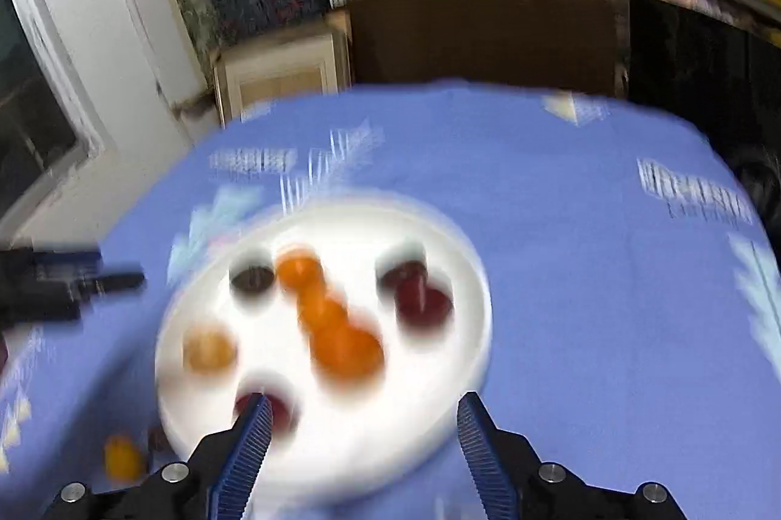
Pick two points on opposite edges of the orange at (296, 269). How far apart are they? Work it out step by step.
Real span ≈ 3.6 cm
Edge pixels: (277, 279), (318, 260)
Span in the image = sqrt((318 - 277)^2 + (279 - 260)^2) = 45 px
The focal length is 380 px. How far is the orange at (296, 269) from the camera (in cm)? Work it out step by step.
Depth = focal length * real span / span in the image = 380 * 3.6 / 45 = 30.4 cm
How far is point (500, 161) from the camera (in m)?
0.383
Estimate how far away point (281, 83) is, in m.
1.167
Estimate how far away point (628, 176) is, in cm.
31.6
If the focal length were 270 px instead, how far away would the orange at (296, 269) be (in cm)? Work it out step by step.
Depth = focal length * real span / span in the image = 270 * 3.6 / 45 = 21.6 cm
